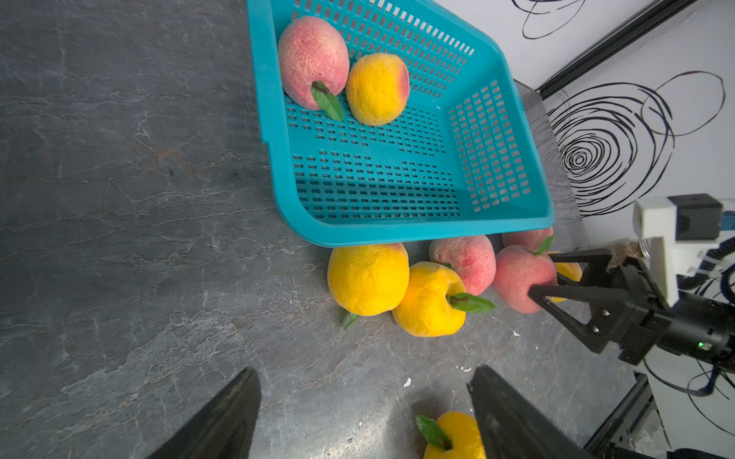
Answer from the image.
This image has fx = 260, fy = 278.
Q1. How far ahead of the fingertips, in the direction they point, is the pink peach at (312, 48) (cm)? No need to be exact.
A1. I'd say 22 cm.

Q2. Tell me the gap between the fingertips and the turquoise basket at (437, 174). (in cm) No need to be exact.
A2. Estimated at 34 cm.

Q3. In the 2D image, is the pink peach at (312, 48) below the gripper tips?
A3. No.

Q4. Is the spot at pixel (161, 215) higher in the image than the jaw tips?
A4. Yes.

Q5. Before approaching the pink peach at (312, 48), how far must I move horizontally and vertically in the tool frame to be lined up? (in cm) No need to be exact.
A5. It's 5 cm to the left and 12 cm up.

